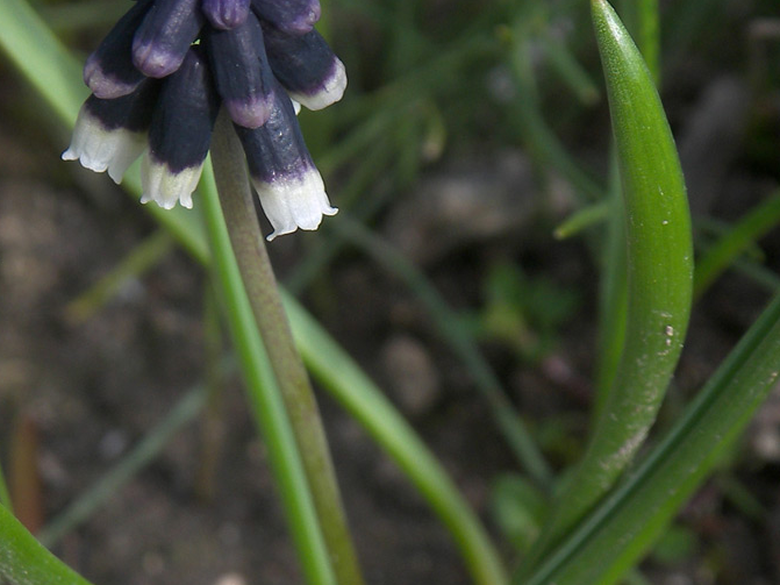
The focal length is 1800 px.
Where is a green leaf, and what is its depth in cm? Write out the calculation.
Pixel: (643, 275)
Opposite edges: (527, 569), (615, 13)
Size in the image = √((615 − 527)² + (569 − 13)²) = 563 px
True size ≈ 4.0 cm
Depth = focal length × true size ÷ size in the image = 1800 × 4.0 ÷ 563 = 12.8 cm
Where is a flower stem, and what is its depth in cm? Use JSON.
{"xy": [297, 407], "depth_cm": 14.8}
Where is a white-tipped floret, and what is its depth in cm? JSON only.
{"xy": [294, 202], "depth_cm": 13.0}
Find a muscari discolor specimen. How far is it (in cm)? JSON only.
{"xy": [212, 42], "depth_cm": 12.5}
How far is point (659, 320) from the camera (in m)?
0.13
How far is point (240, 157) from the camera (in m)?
0.13
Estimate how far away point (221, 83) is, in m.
0.12
